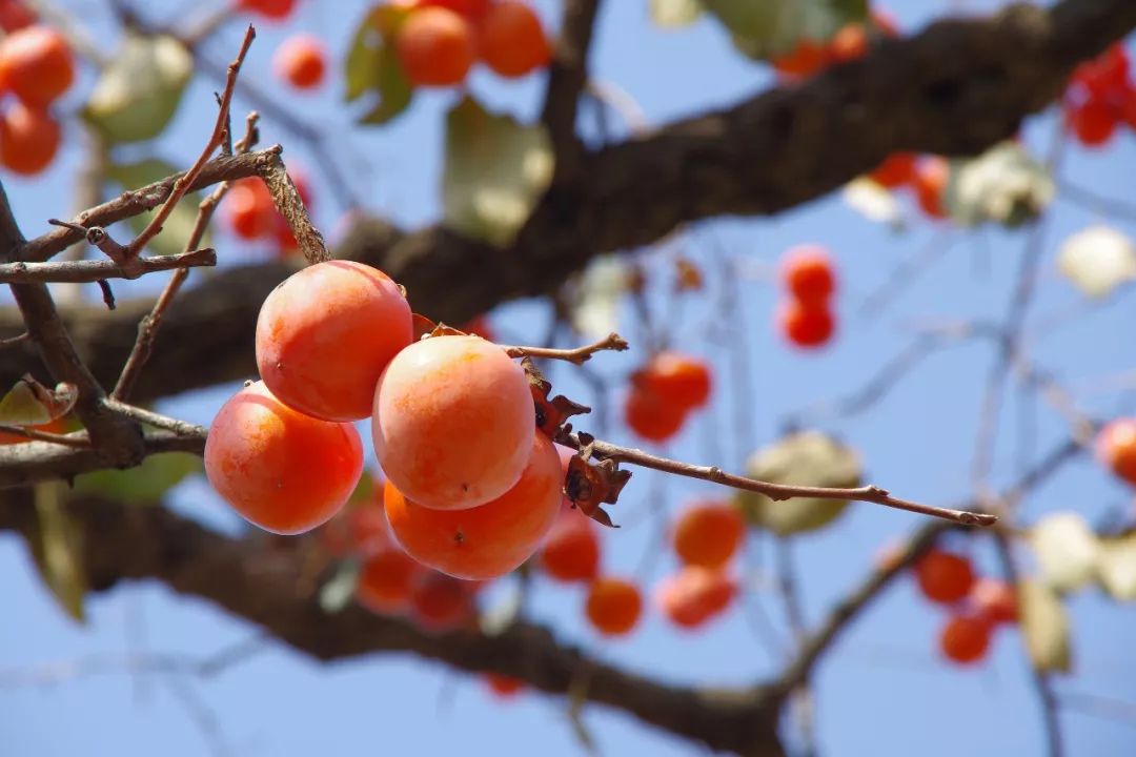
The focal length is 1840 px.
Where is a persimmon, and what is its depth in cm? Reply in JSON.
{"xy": [482, 524], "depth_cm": 58.8}
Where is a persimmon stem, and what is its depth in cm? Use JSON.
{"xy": [775, 488], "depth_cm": 57.0}
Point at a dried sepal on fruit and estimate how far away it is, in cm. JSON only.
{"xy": [594, 483], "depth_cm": 58.3}
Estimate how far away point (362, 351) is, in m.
0.568
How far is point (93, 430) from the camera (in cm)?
63.7
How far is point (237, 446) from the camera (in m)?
0.591
